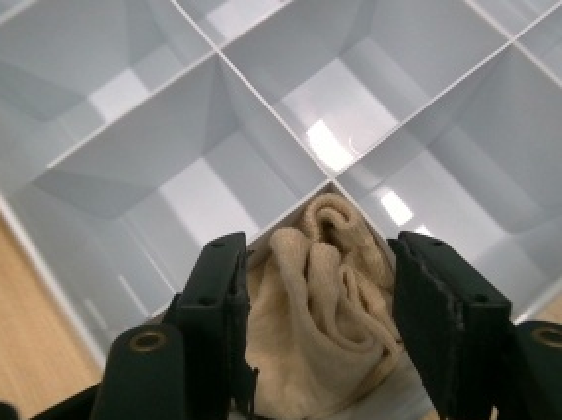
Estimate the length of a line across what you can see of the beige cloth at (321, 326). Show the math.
True span ≈ 6.5 cm
Edge pixels: (310, 203), (329, 415)
Span in the image = √((329 - 310)² + (415 - 203)²) = 213 px
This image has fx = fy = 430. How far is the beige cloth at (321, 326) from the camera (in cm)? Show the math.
Depth = focal length × true span / span in the image = 430 × 6.5 / 213 = 13.1 cm
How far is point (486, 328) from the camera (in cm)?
6.9
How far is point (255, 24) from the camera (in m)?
0.150
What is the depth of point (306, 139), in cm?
19.6
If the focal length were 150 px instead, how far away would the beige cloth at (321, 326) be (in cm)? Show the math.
Depth = focal length × true span / span in the image = 150 × 6.5 / 213 = 4.6 cm
